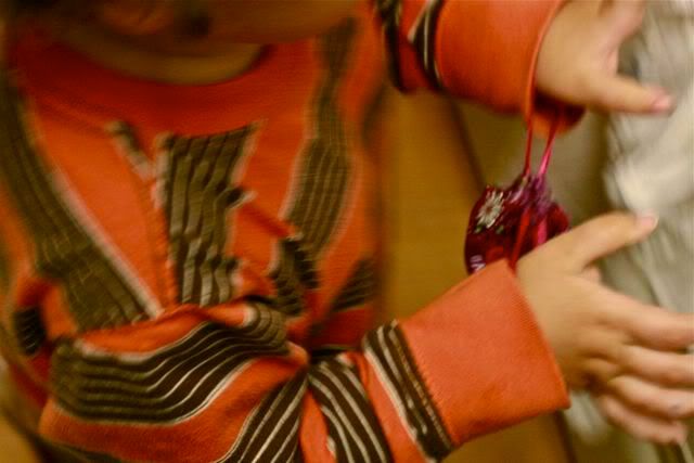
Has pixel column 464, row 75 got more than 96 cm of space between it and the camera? no
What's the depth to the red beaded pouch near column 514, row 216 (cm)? 64.7 cm from the camera.
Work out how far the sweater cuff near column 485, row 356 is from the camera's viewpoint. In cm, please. Maybe 62.3 cm.
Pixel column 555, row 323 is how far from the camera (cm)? Somewhere near 62.5 cm.
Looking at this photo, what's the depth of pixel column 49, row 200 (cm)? That's 58.9 cm.
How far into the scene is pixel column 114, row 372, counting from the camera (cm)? About 59.0 cm from the camera.
